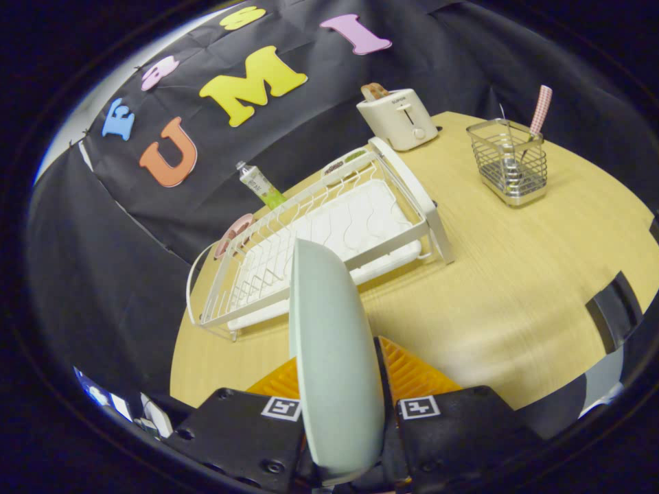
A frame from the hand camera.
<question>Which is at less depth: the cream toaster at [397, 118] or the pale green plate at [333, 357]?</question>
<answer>the pale green plate</answer>
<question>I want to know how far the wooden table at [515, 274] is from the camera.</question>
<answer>about 6.6 inches</answer>
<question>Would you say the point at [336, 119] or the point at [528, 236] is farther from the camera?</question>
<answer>the point at [336, 119]</answer>
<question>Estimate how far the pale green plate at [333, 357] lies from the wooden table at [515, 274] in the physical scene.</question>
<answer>about 8.3 inches</answer>
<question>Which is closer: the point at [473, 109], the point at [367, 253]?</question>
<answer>the point at [367, 253]</answer>
